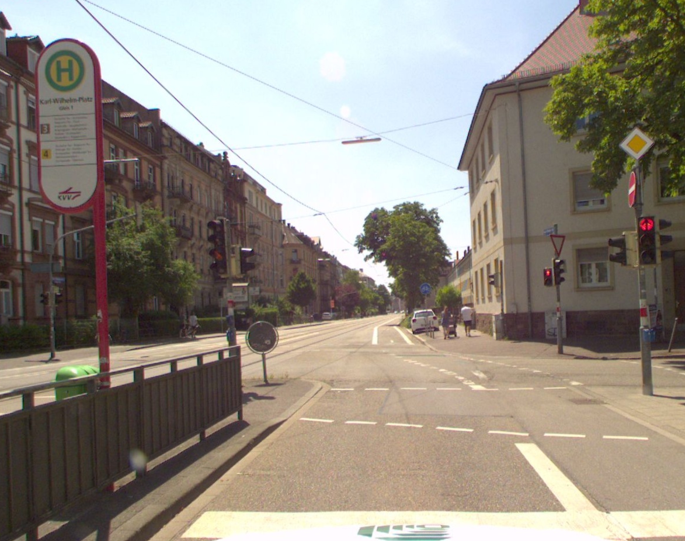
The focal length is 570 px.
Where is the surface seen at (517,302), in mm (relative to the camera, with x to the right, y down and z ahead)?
(7237, 1335, 22512)

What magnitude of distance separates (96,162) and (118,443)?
89.4 inches

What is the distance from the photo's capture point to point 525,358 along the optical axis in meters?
17.1

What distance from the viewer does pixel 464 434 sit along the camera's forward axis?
22.3ft

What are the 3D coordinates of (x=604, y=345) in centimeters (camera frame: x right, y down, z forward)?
(894, 251, 1834)

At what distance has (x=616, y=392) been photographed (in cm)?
950

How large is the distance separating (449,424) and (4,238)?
3335cm

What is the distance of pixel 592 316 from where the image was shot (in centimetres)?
2109

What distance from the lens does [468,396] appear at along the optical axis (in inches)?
386

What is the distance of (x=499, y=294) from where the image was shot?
24.1 meters

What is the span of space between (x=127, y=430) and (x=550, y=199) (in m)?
20.5

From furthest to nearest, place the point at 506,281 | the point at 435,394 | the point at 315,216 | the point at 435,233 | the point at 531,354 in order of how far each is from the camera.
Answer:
the point at 435,233 → the point at 315,216 → the point at 506,281 → the point at 531,354 → the point at 435,394

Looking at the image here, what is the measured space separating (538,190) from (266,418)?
17.7m

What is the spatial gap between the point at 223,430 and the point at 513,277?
17936mm

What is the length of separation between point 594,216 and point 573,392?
44.2 feet

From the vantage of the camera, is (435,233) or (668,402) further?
(435,233)

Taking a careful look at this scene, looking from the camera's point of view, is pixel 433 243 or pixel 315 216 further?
pixel 433 243

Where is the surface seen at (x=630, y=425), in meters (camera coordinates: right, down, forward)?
(3.80, 1.99, 6.98)

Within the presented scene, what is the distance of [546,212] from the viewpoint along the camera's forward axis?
22.2 meters

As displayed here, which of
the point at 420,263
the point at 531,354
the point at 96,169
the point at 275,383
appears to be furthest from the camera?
the point at 420,263

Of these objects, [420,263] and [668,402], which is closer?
[668,402]

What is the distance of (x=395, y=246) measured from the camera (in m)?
53.3

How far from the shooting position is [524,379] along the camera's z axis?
1195cm
